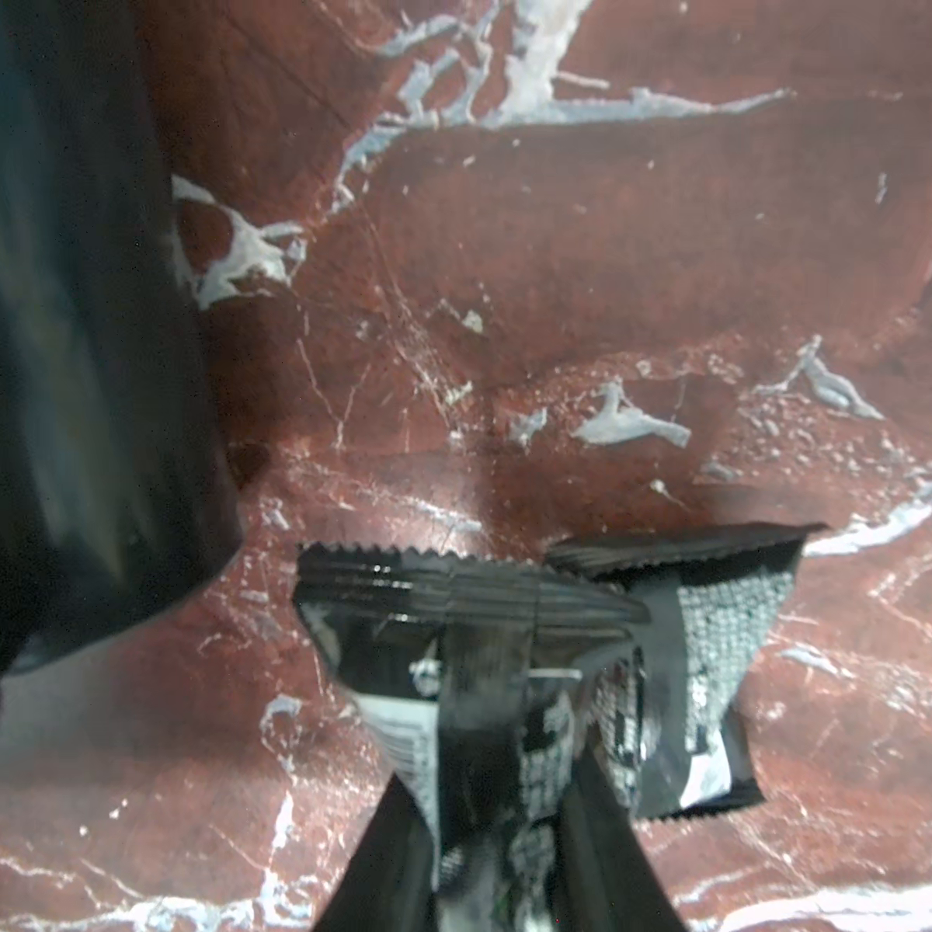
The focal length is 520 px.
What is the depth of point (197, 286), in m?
0.12
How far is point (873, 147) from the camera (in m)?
0.10
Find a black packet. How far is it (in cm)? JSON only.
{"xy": [711, 580], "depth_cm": 10.2}
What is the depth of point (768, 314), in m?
0.11
